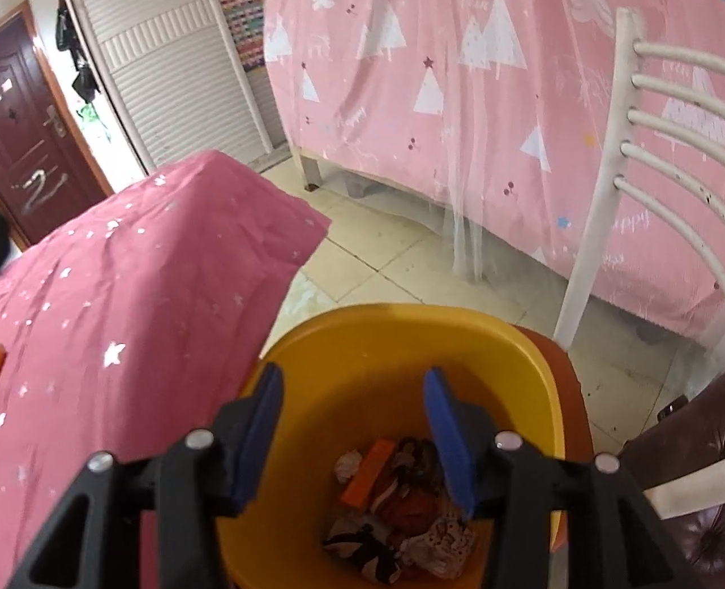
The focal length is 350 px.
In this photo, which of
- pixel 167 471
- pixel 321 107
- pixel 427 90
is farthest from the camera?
pixel 321 107

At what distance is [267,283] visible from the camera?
286 millimetres

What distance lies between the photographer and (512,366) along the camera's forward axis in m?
0.226

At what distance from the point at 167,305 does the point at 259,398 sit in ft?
0.319

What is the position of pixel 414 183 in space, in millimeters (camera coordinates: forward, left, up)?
(1066, -165, 353)

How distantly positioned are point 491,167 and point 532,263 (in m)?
0.384

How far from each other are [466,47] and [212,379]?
93.1 centimetres

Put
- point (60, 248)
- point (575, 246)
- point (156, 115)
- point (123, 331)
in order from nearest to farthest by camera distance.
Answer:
1. point (123, 331)
2. point (60, 248)
3. point (575, 246)
4. point (156, 115)

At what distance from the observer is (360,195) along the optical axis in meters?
1.595

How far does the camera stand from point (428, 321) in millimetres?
253

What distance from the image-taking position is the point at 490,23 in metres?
0.611

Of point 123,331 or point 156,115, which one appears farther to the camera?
point 156,115

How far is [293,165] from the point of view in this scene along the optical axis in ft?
6.649

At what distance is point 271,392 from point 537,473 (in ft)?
0.252

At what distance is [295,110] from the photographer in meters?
1.371

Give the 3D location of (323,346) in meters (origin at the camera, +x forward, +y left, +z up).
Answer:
(0.276, 0.031, -0.042)

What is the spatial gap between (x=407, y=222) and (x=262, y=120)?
125.4cm

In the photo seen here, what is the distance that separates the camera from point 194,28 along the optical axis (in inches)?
52.48

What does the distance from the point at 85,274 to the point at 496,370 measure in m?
0.312

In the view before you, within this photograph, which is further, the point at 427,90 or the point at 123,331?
the point at 427,90

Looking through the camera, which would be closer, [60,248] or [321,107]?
[60,248]

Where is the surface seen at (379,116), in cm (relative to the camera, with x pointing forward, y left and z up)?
(105.2, -5.9, 59.0)

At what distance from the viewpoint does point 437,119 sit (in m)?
0.888
